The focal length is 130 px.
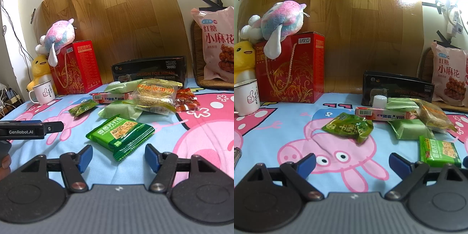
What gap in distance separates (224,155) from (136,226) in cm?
14.3

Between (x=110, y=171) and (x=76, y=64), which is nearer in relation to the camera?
(x=110, y=171)

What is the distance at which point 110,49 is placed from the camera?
48.3 cm

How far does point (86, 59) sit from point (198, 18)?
417 millimetres

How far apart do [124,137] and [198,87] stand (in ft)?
0.892

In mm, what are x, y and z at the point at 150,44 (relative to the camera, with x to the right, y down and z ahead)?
(117, -254, 412)

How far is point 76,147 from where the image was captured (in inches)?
8.05

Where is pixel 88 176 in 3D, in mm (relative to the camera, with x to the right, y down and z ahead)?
(-34, 72, 149)

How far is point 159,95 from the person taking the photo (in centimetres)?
21.9

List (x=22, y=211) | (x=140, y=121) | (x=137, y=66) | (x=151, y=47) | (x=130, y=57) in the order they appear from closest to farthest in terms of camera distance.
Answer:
(x=22, y=211)
(x=140, y=121)
(x=137, y=66)
(x=151, y=47)
(x=130, y=57)

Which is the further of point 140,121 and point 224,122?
point 140,121

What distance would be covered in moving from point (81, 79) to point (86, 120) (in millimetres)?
238

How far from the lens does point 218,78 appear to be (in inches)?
12.15

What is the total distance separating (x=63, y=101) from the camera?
0.446 meters

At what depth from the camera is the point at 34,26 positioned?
21.78 inches

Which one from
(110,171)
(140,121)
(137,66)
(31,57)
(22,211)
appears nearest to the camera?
(22,211)

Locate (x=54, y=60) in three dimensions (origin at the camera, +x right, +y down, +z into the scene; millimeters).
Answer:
(-235, -212, 432)

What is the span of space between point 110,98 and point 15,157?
256 mm

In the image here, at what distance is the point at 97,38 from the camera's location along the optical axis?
0.478m

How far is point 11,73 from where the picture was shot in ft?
2.096

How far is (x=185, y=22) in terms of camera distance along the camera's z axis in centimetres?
31.7

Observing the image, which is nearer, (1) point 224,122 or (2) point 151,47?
(1) point 224,122

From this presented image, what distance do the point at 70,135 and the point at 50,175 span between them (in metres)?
0.104
